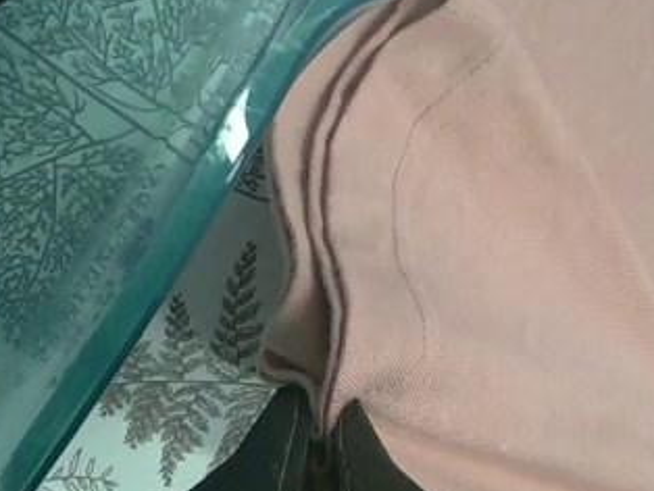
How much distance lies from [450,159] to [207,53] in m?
0.077

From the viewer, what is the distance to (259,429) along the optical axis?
4.80 inches

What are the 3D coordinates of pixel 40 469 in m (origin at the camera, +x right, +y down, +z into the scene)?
(-0.062, 0.049, 0.173)

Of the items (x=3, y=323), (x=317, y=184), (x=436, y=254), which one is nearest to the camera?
(x=3, y=323)

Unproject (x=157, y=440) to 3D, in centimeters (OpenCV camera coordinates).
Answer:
(-4.0, 4.5, 18.7)

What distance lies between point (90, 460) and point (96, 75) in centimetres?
8.3

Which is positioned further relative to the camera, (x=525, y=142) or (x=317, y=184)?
(x=525, y=142)

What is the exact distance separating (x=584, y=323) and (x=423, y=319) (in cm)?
7.1

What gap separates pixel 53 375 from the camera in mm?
170

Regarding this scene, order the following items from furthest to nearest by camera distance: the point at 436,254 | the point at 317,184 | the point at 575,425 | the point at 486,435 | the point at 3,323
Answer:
the point at 575,425 → the point at 486,435 → the point at 436,254 → the point at 317,184 → the point at 3,323

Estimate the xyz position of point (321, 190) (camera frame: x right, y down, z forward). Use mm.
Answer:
(-1, -13, 192)

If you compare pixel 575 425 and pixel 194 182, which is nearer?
pixel 194 182

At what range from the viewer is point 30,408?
168 mm

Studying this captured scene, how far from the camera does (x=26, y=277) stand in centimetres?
16.2

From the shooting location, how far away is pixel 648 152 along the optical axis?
0.260 metres

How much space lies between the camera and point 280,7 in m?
0.178

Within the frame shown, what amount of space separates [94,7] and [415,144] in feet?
0.288

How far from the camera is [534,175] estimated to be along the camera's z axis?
0.236m

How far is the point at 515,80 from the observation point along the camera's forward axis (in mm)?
223

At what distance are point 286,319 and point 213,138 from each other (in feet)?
0.138

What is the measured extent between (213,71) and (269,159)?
2.2 cm

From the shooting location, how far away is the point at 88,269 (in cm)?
16.8

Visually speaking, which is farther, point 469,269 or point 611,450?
point 611,450
